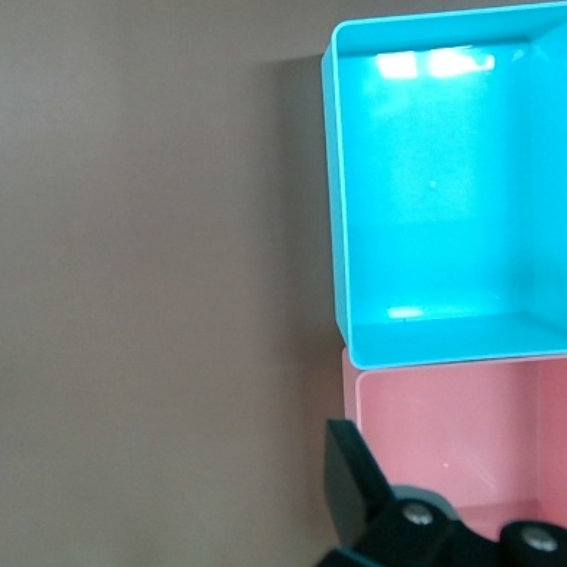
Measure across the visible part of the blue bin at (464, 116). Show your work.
Actual size ~ 32.4 cm
Edges: (462, 13), (482, 359)
Size in the image = sqrt((482 - 462)**2 + (359 - 13)**2) = 347 px
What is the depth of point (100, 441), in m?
0.644
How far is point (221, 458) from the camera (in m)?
0.643
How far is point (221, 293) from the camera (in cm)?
62.1
